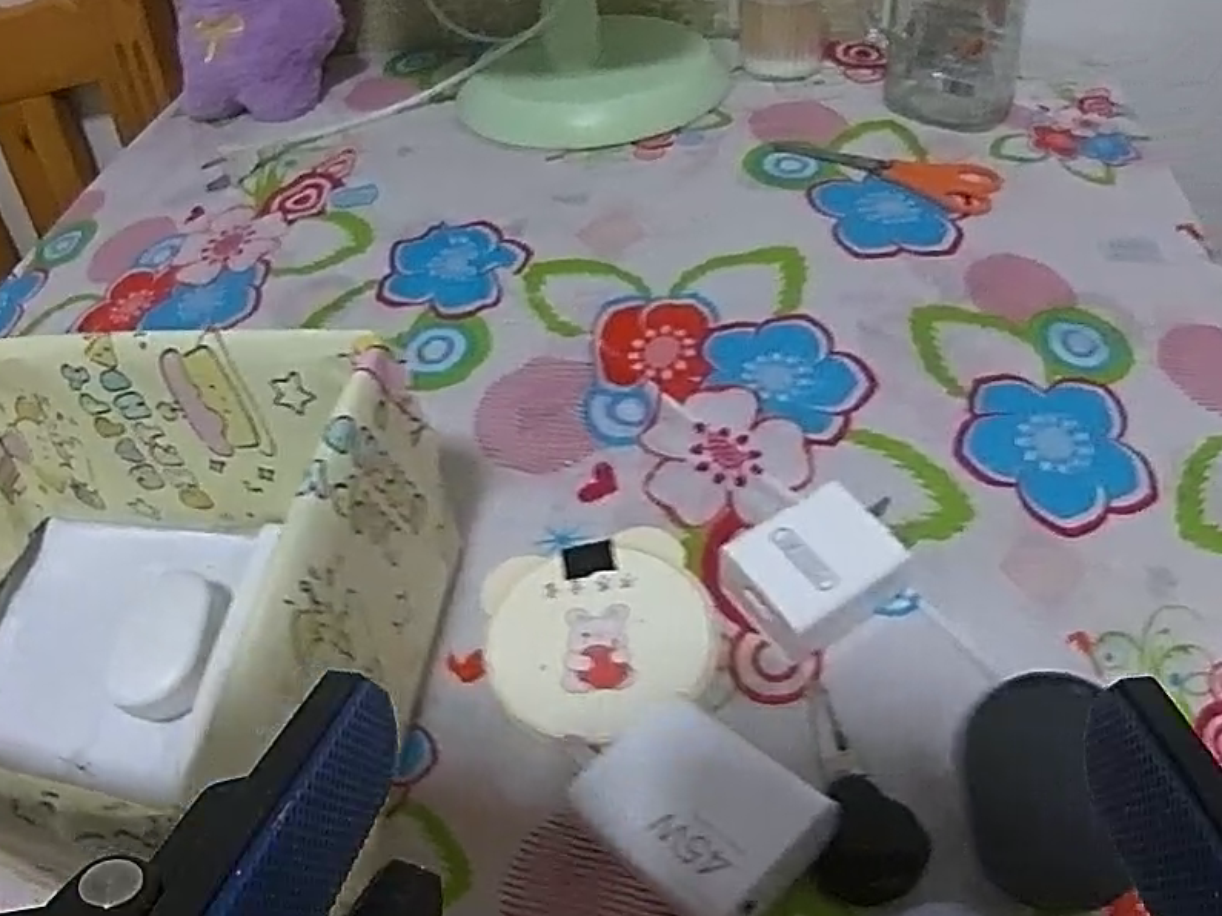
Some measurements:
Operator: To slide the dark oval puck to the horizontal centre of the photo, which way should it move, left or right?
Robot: left
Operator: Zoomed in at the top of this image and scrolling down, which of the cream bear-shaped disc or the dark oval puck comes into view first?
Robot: the cream bear-shaped disc
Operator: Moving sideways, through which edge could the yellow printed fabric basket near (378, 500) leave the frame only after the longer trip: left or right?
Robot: right
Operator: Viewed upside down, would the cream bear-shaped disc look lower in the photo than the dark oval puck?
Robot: yes
